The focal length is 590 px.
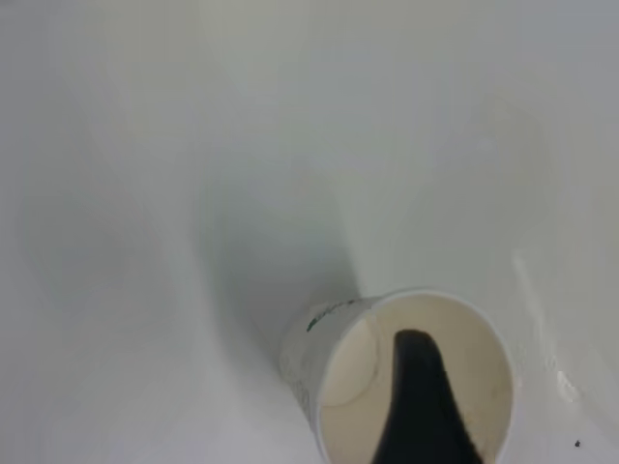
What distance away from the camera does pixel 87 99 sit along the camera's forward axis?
310 millimetres

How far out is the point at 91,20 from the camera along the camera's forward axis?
0.311 meters

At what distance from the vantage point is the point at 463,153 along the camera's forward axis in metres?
0.377

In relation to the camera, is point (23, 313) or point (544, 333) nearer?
point (23, 313)

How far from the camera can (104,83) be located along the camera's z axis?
313mm

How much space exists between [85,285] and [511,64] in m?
0.292

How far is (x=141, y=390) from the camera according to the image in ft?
1.053

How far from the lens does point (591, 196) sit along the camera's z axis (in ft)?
1.333

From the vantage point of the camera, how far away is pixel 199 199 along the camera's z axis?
12.87 inches

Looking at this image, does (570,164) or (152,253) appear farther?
(570,164)

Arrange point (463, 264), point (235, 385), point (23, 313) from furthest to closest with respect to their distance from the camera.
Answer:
point (463, 264), point (235, 385), point (23, 313)

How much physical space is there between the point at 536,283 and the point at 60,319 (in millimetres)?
289

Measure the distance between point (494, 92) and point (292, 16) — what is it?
139 mm

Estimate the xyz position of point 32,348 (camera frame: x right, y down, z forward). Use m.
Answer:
(-0.144, 0.056, 0.304)

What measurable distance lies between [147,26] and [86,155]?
0.251 feet

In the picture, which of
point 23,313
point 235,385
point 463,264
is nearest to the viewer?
point 23,313

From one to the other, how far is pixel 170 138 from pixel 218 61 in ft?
0.168

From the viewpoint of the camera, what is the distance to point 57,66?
1.003 feet

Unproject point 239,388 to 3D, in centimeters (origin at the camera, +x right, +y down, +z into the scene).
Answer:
(-4.3, 8.4, 33.5)

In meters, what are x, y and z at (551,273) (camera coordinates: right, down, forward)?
(0.156, 0.023, 0.396)

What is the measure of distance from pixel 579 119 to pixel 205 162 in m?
0.253

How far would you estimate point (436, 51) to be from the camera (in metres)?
0.371

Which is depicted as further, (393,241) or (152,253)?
(393,241)
